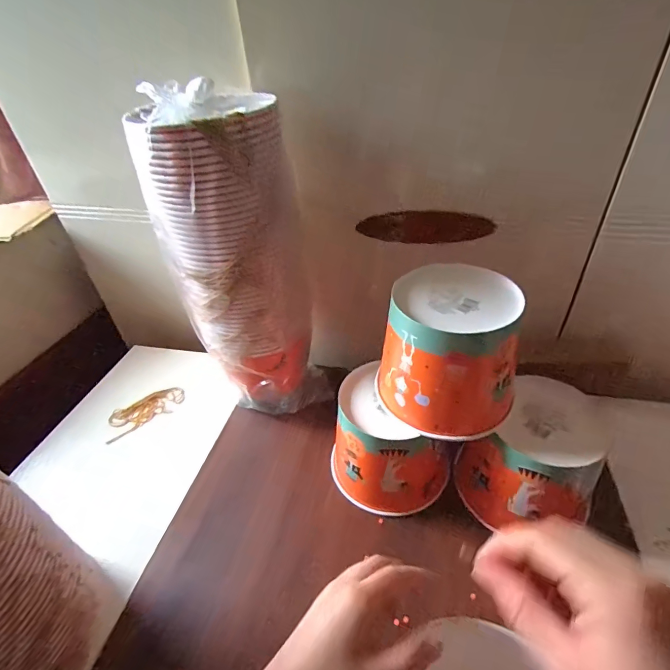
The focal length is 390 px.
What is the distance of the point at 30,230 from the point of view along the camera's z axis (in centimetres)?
78.1

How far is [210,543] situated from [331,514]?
15.5 cm

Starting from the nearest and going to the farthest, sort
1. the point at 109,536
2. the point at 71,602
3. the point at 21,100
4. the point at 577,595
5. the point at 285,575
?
the point at 577,595, the point at 71,602, the point at 285,575, the point at 109,536, the point at 21,100

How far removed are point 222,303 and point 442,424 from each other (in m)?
0.30

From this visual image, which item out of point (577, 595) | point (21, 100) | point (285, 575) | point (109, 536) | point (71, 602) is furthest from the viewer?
point (21, 100)

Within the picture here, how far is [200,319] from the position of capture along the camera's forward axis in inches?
21.84

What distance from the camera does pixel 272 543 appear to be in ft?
1.59

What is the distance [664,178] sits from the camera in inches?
29.52

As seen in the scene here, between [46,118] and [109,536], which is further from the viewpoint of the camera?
[46,118]

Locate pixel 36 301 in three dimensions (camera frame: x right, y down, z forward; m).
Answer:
(-0.685, -0.077, 0.889)

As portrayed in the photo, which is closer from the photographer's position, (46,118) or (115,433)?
(115,433)

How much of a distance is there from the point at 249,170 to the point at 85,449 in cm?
51.6

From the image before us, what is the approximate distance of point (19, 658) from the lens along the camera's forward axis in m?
0.35

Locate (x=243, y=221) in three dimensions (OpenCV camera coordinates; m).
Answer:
(-0.106, -0.130, 0.444)

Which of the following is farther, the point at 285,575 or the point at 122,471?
the point at 122,471

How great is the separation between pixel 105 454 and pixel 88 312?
1.700 ft

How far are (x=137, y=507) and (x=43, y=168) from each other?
70.9 cm

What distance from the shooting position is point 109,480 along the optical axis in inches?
24.53

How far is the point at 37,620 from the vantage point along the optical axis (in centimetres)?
36.3

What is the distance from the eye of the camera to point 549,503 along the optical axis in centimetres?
42.1

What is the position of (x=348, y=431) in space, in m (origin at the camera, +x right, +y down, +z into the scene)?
(0.017, 0.116, 0.465)

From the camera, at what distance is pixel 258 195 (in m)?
0.44

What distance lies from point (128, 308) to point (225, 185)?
28.51 inches
